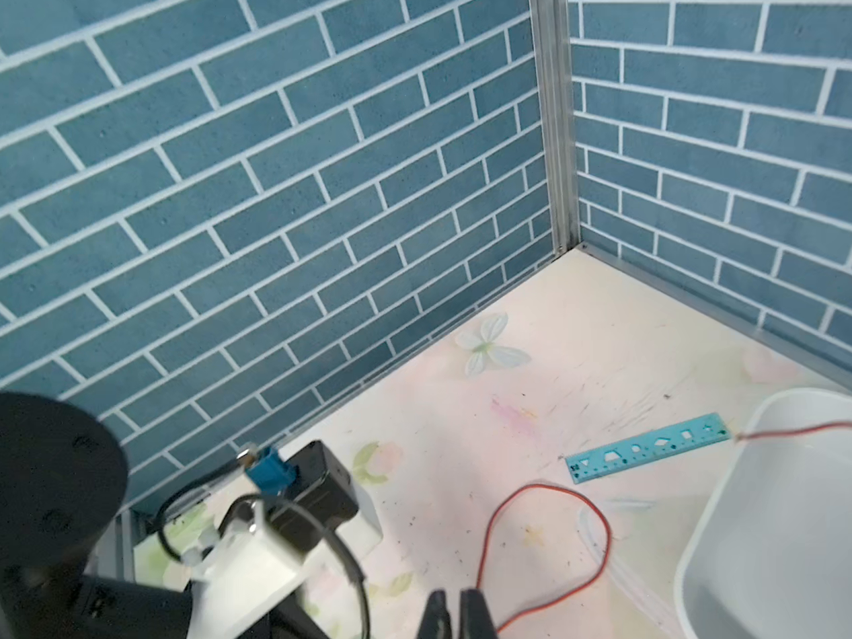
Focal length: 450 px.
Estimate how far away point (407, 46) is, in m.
0.50
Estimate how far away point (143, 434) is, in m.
0.55
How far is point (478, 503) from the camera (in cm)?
46.9
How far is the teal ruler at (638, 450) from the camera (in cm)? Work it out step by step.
True size: about 16.0 cm
Edges: (570, 470), (725, 425)
Size in the image = sqrt((725 - 570)^2 + (470 - 425)^2) = 161 px
Depth = focal length * true size / size in the image = 450 * 16.0 / 161 = 44.7 cm
